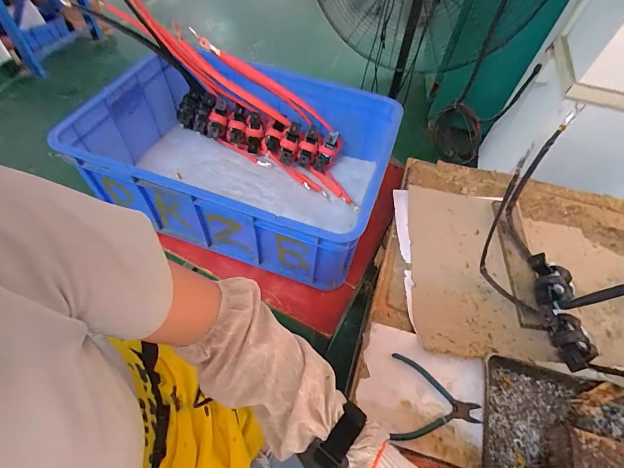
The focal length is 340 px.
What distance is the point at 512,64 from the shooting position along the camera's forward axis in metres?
1.70

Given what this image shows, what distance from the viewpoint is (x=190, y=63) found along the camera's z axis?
84.5 centimetres

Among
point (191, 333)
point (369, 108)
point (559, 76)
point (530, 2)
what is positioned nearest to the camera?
point (191, 333)

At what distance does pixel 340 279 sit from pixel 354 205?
199 millimetres

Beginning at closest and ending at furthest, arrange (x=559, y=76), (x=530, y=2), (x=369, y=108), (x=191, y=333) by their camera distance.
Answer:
(x=191, y=333)
(x=369, y=108)
(x=559, y=76)
(x=530, y=2)

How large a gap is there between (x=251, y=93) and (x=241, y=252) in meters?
0.41

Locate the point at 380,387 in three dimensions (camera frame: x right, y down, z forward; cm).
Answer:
(10.5, 23.6, 52.5)

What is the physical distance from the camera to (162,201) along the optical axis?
64.9cm

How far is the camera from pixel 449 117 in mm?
1968

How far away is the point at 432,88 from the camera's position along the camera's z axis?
2.18 meters

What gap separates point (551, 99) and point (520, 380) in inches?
45.37

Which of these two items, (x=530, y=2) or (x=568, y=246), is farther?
(x=530, y=2)

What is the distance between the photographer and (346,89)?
76.9 cm

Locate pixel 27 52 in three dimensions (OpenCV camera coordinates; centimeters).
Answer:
(-172.9, -110.2, 205.9)

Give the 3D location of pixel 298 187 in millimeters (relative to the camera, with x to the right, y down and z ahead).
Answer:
(-35, -117, 852)

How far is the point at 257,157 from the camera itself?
0.88 m

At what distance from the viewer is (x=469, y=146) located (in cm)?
202.2

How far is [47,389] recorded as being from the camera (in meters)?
0.18

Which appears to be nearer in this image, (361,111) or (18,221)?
(18,221)

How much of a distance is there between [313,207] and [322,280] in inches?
8.16

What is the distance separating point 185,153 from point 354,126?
43.4 centimetres

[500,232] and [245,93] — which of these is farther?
[245,93]

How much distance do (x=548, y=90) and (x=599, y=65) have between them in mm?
254
